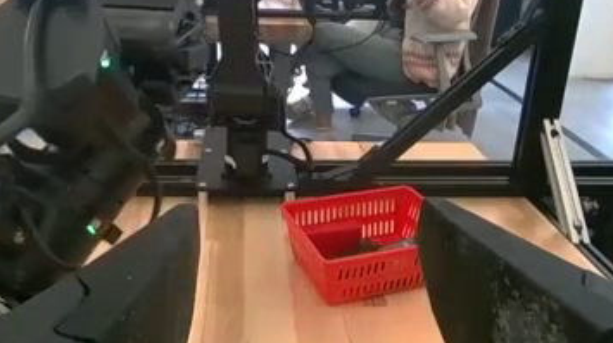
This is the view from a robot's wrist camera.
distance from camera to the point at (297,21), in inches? It's about 78.6 in away.
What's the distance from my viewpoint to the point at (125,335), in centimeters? 6.5 cm from the camera.
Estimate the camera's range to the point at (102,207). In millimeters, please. Its depth is about 294 mm.
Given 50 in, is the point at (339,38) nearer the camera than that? no
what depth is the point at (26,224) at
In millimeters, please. It's about 260 mm away.
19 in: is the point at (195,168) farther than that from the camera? yes
